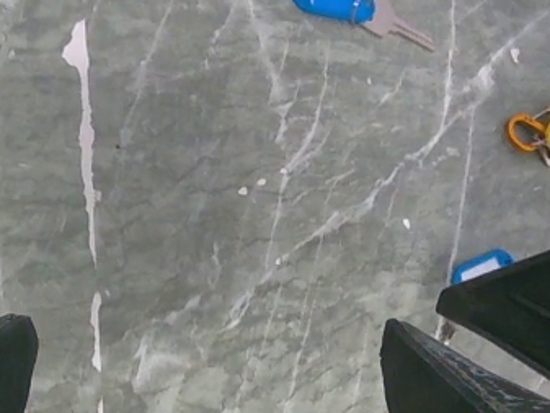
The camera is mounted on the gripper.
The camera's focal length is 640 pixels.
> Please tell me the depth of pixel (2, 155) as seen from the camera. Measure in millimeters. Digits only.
240
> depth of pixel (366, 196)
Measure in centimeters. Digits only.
32.3
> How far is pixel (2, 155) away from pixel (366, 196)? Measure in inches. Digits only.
6.8
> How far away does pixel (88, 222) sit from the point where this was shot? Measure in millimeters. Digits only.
252
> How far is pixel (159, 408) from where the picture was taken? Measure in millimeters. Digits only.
250
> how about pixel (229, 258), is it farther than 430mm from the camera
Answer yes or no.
no
